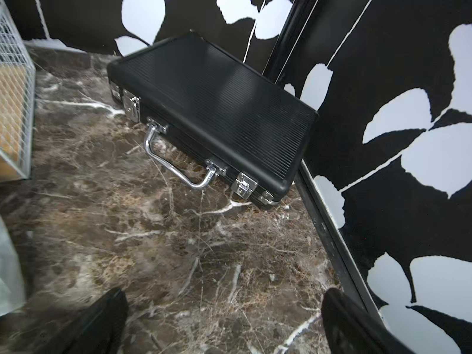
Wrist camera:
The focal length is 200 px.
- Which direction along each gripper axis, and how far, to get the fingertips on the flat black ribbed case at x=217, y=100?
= Left by 0.4 inches, up by 2.2 inches, forward by 10.2 inches.
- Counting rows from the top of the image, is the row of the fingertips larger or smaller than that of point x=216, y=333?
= Smaller.
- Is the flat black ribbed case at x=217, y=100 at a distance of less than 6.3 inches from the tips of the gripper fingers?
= No.
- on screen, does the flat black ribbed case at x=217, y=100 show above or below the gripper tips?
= Above.
